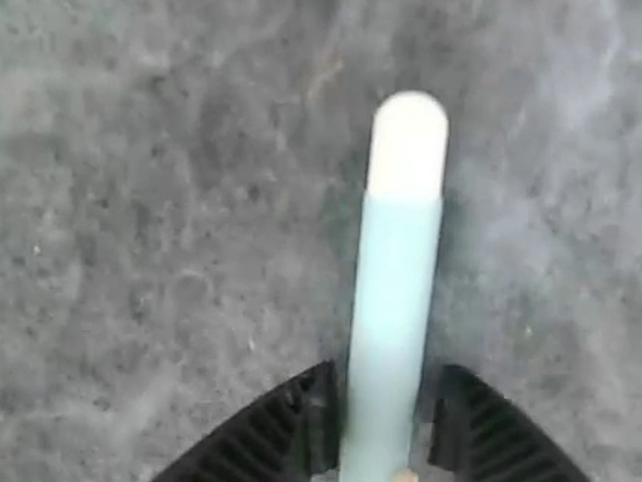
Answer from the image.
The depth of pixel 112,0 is 0.11 m.
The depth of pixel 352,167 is 0.11 m.
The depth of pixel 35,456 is 0.13 m.
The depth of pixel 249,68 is 0.11 m.
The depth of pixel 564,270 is 0.11 m.
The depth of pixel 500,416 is 0.10 m.
